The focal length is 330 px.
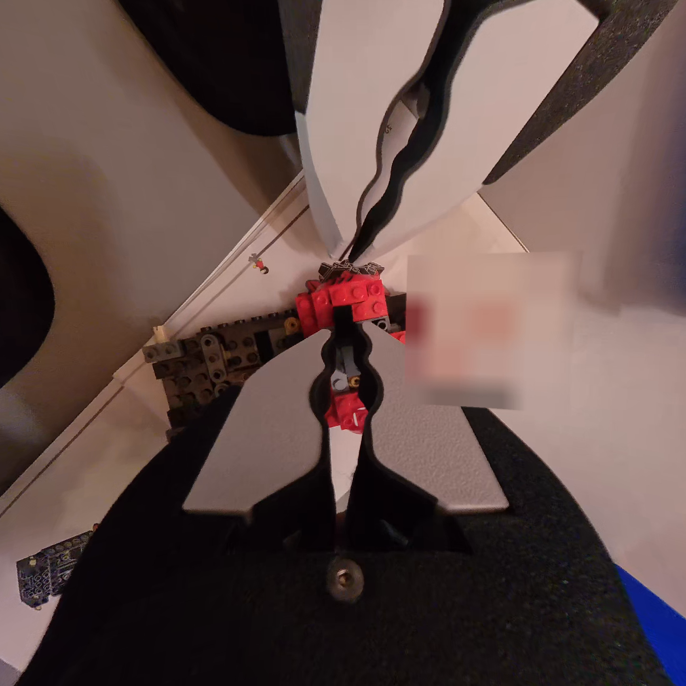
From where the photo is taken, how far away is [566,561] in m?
0.053

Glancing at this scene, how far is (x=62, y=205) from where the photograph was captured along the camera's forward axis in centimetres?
15.9

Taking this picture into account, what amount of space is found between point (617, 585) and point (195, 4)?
8.32 inches

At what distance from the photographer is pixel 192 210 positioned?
16.0 centimetres

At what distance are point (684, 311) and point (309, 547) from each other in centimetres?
24.2

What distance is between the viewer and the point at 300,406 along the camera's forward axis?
87 mm

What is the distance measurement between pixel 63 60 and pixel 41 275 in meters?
0.094

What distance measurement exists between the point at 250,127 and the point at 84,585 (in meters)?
0.168

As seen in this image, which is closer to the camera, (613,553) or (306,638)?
(306,638)

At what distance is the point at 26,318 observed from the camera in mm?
157

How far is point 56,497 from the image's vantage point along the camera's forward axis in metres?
0.179

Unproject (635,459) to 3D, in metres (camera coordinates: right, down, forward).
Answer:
(0.172, 0.069, 0.183)

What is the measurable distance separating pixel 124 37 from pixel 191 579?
0.681ft

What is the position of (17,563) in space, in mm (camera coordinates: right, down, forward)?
(-182, 125, 184)

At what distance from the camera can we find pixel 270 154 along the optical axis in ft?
0.515

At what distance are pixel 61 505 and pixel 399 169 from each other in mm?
237

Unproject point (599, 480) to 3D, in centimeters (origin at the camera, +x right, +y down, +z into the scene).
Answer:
(15.2, 8.2, 18.4)

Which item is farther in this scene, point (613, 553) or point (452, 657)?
point (613, 553)

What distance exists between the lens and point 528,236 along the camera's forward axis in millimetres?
164

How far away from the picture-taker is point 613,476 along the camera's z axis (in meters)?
0.184

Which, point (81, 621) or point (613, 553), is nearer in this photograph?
point (81, 621)
